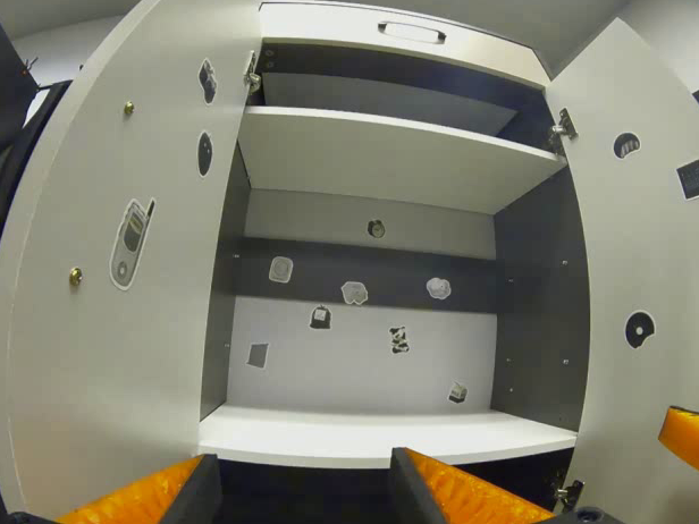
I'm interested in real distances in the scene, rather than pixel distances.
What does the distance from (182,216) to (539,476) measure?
670 millimetres

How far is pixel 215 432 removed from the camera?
377 millimetres

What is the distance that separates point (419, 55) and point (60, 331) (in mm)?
650

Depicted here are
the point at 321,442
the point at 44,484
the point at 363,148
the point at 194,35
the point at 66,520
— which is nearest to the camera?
the point at 66,520

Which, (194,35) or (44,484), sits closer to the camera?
(44,484)

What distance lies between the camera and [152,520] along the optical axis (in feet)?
0.24

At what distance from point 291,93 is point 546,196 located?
1.732 feet

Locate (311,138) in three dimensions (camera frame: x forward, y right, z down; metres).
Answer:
(0.537, -0.054, -0.220)

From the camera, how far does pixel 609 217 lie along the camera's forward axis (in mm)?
410

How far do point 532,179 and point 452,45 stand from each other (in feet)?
1.02

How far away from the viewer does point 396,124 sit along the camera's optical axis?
0.49m

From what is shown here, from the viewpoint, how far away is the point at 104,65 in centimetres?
12.0

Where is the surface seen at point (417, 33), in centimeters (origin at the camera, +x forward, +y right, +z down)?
(53.0, 13.8, -47.2)

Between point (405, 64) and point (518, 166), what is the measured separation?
0.907 feet

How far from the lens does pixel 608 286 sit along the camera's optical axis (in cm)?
40.3

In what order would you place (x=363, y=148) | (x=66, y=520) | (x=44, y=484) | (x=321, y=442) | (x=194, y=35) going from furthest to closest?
1. (x=363, y=148)
2. (x=321, y=442)
3. (x=194, y=35)
4. (x=44, y=484)
5. (x=66, y=520)

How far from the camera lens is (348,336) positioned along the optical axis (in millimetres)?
653

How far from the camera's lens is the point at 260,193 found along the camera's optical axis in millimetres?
682

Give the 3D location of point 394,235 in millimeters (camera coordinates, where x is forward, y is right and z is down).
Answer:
(707, 89, -60)

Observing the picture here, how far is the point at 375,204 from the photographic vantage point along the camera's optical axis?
71.3cm

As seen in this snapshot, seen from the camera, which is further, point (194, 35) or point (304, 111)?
point (304, 111)

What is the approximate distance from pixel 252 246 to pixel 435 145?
0.38m

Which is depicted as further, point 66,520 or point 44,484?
point 44,484
